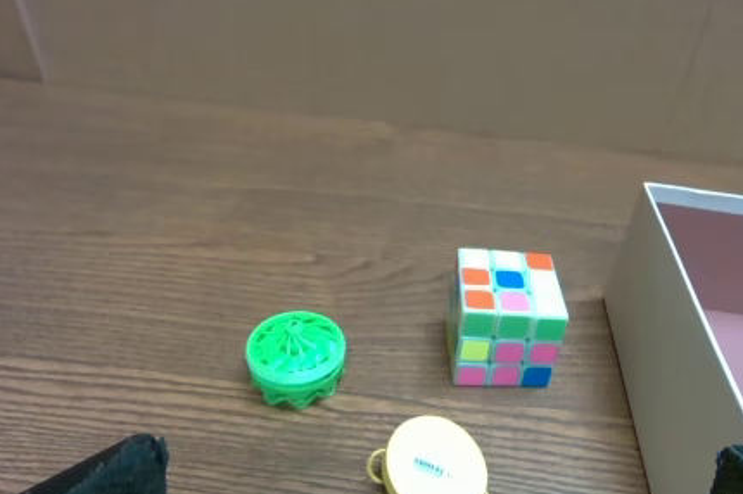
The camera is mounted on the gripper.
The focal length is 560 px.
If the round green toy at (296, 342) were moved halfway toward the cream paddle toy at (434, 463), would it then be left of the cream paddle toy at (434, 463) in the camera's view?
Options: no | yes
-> yes
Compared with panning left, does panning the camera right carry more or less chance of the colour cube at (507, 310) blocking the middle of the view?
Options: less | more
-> more
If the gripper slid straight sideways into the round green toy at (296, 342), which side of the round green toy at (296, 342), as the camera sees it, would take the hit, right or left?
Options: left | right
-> right
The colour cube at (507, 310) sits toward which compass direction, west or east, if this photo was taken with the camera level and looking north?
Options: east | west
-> east
